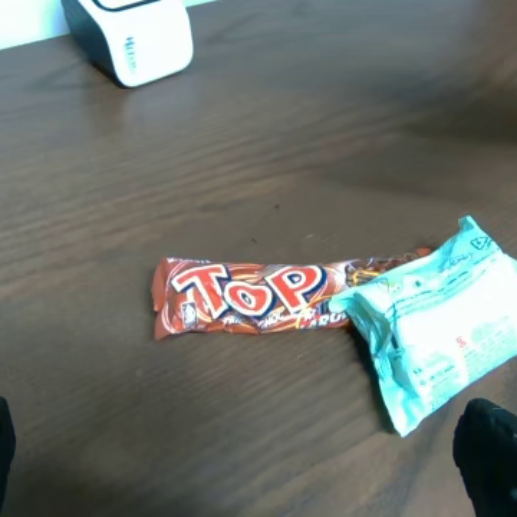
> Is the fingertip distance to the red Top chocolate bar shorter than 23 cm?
yes
